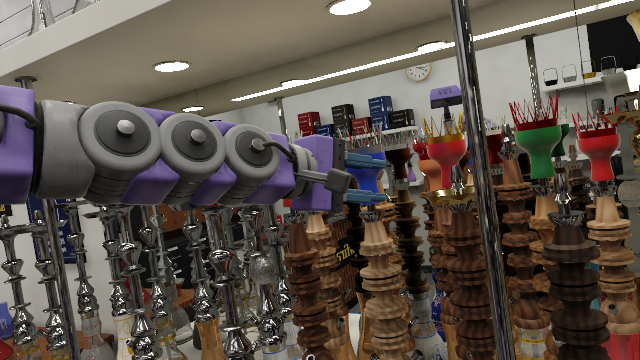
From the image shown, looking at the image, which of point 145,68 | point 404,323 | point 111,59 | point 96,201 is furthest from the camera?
point 145,68

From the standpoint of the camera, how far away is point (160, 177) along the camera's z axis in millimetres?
433

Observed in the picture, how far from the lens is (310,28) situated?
109.8 cm

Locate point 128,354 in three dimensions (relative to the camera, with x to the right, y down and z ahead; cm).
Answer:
(-68.4, 62.3, 162.4)

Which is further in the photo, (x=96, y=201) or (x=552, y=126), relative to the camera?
(x=552, y=126)

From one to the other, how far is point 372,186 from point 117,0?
60.3 centimetres

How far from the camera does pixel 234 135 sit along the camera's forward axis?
1.622 feet

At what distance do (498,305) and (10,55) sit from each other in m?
1.176

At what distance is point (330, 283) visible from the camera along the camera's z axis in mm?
1071

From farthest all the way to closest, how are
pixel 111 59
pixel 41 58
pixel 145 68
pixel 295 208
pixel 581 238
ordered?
pixel 145 68 > pixel 111 59 > pixel 41 58 > pixel 581 238 > pixel 295 208

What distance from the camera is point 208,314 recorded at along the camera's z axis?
1.417 m

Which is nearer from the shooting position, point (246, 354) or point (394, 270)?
point (394, 270)

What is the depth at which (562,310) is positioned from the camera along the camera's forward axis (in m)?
0.706

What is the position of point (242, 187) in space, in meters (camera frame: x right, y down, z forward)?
(-0.086, 0.008, 0.505)

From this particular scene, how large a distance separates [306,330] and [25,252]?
2053mm

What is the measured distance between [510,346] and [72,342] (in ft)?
3.514

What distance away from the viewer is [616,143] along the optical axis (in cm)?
90.5

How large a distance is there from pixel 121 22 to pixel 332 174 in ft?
2.040

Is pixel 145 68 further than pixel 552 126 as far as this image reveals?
Yes

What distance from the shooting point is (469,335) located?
752 mm

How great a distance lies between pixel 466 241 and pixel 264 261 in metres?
0.568

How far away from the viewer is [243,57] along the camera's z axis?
4.196 ft

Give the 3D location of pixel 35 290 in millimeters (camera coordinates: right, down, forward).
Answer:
(-1456, 565, 2327)
